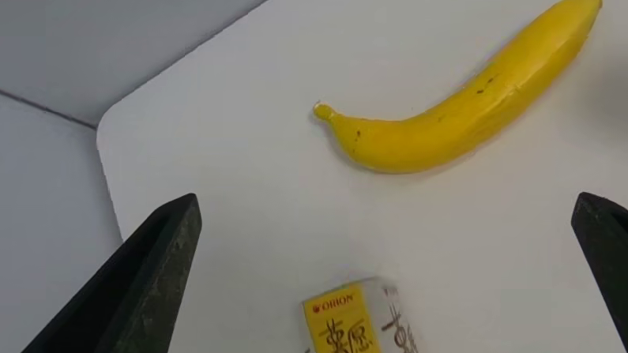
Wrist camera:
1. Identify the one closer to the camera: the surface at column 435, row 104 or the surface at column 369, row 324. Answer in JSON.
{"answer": "surface at column 369, row 324"}
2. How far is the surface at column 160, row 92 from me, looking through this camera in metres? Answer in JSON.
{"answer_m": 0.50}
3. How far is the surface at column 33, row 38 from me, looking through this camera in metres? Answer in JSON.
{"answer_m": 0.42}
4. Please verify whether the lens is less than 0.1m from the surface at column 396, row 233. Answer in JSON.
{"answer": false}
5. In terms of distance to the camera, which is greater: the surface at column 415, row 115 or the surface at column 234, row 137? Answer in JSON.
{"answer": "surface at column 234, row 137"}
